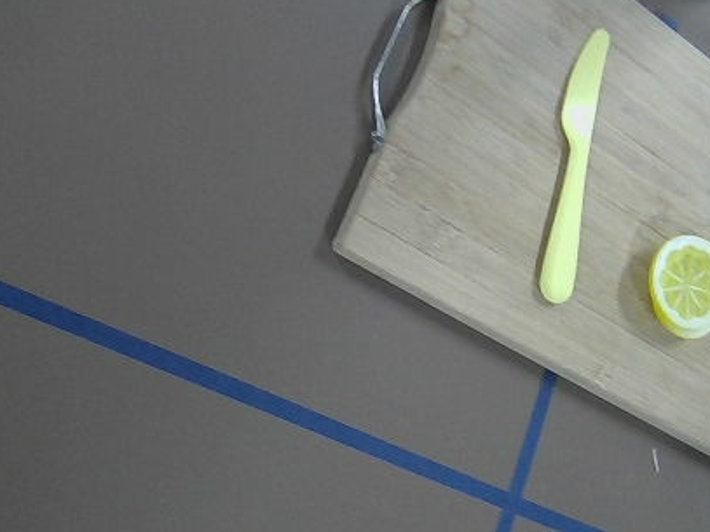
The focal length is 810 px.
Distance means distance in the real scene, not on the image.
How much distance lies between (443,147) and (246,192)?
11.4 cm

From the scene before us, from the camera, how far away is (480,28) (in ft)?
1.55

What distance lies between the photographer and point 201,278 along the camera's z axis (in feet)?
1.36

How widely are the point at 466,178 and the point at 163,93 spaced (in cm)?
17.0

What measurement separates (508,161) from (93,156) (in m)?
0.23

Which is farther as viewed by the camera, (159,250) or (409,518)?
(409,518)

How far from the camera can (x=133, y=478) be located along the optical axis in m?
0.39

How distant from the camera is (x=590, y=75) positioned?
0.50 m

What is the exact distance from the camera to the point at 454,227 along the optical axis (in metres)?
0.46

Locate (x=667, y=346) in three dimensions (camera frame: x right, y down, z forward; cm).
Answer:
(19.9, 5.1, 50.9)

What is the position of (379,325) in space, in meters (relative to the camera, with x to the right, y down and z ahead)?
(0.014, 0.033, 0.449)

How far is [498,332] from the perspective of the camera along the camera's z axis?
46.2 centimetres

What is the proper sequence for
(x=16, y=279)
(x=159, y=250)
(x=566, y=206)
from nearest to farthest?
(x=16, y=279)
(x=159, y=250)
(x=566, y=206)

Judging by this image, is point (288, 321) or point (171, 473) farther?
point (288, 321)

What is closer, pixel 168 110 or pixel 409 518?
pixel 168 110

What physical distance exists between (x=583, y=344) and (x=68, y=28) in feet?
1.08

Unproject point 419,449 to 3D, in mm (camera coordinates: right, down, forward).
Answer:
(36, 103, 453)

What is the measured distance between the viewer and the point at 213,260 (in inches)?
16.40

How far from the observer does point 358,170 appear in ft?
1.48

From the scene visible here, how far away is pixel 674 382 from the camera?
0.51m

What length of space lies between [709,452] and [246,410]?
0.31 meters

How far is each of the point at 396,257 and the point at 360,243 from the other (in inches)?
0.89

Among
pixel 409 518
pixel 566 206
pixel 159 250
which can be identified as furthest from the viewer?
pixel 566 206
